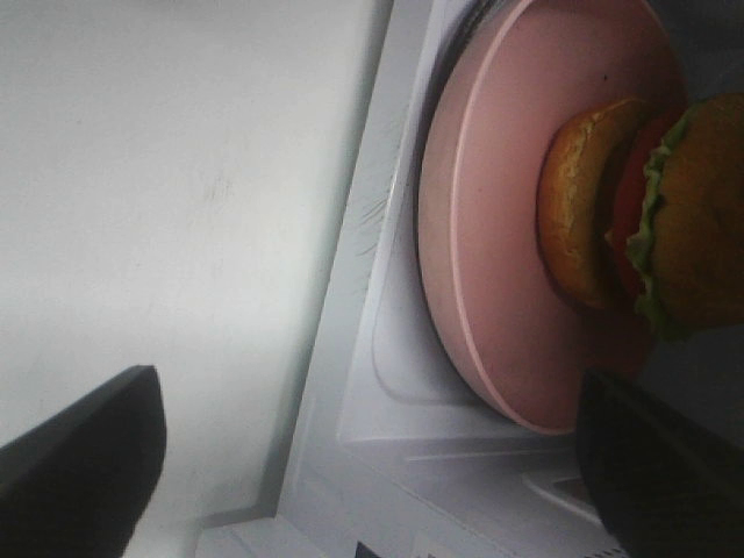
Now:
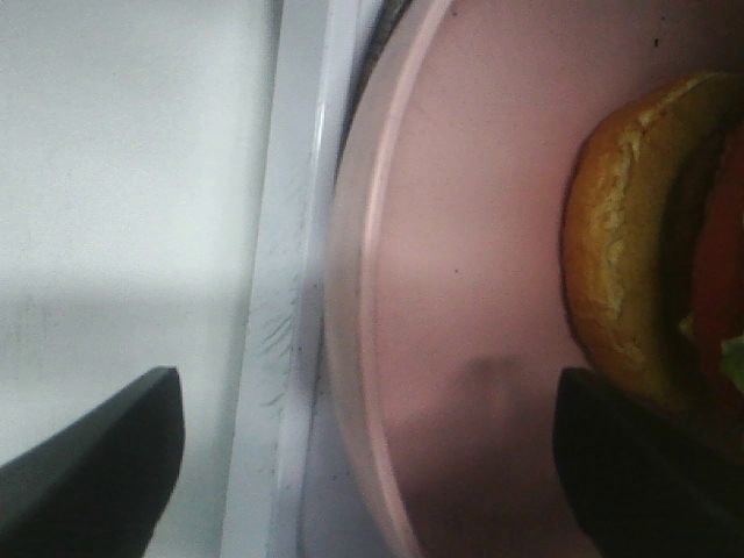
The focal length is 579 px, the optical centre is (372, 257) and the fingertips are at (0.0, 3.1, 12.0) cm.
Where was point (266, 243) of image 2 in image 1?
[367, 159]
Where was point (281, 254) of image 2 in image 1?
[379, 165]
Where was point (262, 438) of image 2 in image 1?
[355, 274]
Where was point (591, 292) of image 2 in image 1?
[555, 216]
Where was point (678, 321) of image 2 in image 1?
[604, 233]
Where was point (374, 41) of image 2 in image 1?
[459, 34]
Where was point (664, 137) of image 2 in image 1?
[605, 130]
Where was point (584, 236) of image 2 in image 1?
[554, 181]
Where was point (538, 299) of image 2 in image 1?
[521, 218]
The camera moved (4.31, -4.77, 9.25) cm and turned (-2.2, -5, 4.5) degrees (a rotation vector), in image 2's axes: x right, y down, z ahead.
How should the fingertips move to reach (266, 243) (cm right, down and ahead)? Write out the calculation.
Same point in image 1: (367, 159)
Lens distortion: small
Corrected for the turn = (367, 159) rotated by (2.2, 5, -4.5) degrees = (409, 134)
Parallax in x = 409 - 266 = 143 px
Pixels from centre = 409 - 372 = 37 px
Depth = (focal length · move right - pixels from centre · move ahead) / parallax = (579 · 4.31 - 37 · 9.25) / 143 = (2495.49 - 342.25) / 143 = 2153.24 / 143 = 15.1 cm
Right of the camera = (x - centre x) · depth / focal length = (266 - 372) · 15.1 / 579 = -2.8 cm
Down from the camera = (y - centre y) · depth / focal length = (243 - 257) · 15.1 / 579 = -0.4 cm
From the fingertips = (right, down, depth) - fingertips = (-2.8, -0.4, 15.1) - (0.0, 3.1, 12.0) = (-2.8, -3.5, 3.1) cm
Between the fingers? no
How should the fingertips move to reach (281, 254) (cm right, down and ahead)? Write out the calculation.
Same point in image 1: (379, 165)
Lens distortion: small
Corrected for the turn = (379, 165) rotated by (2.2, 5, -4.5) degrees = (422, 139)
Parallax in x = 422 - 281 = 141 px
Pixels from centre = 422 - 372 = 50 px
Depth = (focal length · move right - pixels from centre · move ahead) / parallax = (579 · 4.31 - 50 · 9.25) / 141 = (2495.49 - 462.5) / 141 = 2032.99 / 141 = 14.4 cm
Right of the camera = (x - centre x) · depth / focal length = (281 - 372) · 14.4 / 579 = -2.3 cm
Down from the camera = (y - centre y) · depth / focal length = (254 - 257) · 14.4 / 579 = -0.1 cm
From the fingertips = (right, down, depth) - fingertips = (-2.3, -0.1, 14.4) - (0.0, 3.1, 12.0) = (-2.3, -3.2, 2.4) cm
Between the fingers? no
